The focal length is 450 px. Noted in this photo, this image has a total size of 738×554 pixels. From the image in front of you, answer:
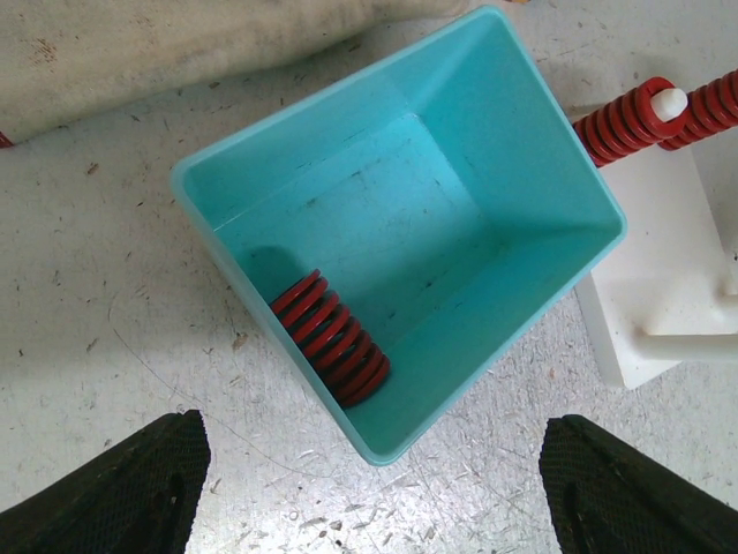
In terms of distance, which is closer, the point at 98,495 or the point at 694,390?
the point at 98,495

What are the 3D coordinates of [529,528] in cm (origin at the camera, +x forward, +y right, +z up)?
(23.5, 8.1, -12.9)

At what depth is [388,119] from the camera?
22.3 cm

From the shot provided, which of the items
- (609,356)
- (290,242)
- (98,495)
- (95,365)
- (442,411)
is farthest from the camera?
(609,356)

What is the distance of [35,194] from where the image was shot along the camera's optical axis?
0.567 ft

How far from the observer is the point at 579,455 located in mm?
80

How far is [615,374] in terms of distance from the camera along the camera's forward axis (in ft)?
0.839

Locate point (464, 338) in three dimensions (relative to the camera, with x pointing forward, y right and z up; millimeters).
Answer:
(180, 35, -22)

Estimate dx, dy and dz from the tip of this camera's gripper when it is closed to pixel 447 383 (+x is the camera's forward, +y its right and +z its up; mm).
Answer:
(58, 24, -1)

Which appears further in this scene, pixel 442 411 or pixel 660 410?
pixel 660 410

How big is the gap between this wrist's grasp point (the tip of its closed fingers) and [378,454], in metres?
0.044

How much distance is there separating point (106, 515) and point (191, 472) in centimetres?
2.8

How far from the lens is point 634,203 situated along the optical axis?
0.895 feet

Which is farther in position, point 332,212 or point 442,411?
point 332,212

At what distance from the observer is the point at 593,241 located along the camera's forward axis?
0.189 m

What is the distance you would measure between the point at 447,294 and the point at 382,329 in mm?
40

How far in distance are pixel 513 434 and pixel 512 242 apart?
4.00 inches

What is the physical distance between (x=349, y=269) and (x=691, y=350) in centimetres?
17.9

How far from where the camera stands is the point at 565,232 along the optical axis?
20.5 centimetres

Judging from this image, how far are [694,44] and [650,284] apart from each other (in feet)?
0.681

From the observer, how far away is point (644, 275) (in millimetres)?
267

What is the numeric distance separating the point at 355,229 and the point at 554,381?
0.141m

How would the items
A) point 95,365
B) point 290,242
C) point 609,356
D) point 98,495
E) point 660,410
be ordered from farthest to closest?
point 660,410 → point 609,356 → point 290,242 → point 95,365 → point 98,495

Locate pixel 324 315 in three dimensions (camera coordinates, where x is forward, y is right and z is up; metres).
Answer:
(0.175, -0.020, -0.013)

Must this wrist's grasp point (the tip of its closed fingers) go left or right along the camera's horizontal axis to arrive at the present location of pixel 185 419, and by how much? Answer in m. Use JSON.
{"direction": "left", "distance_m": 0.037}

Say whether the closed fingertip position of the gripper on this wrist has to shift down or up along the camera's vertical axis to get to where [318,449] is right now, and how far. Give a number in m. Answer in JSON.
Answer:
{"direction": "down", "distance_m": 0.041}

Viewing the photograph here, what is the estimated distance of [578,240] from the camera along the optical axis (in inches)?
7.72
